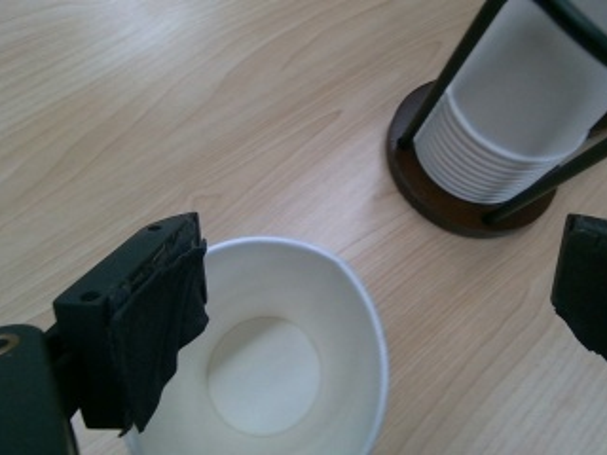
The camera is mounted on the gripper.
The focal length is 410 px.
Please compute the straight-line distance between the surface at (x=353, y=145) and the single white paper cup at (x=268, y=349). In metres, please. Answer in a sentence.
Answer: Measured in 3D, the distance from the surface at (x=353, y=145) to the single white paper cup at (x=268, y=349) is 0.128m.
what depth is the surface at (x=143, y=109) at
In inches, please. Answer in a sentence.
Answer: The distance from the camera to the surface at (x=143, y=109) is 9.7in.
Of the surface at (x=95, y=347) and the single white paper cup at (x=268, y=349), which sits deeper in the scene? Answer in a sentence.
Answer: In terms of distance to the camera, between the surface at (x=95, y=347) and the single white paper cup at (x=268, y=349) the larger belongs to the single white paper cup at (x=268, y=349).
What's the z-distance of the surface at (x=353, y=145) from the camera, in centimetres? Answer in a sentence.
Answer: The surface at (x=353, y=145) has a depth from the camera of 24.8cm.
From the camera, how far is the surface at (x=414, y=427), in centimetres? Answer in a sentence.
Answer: Relative to the camera, the surface at (x=414, y=427) sits at a depth of 19.3cm.
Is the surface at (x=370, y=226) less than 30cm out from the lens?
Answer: yes
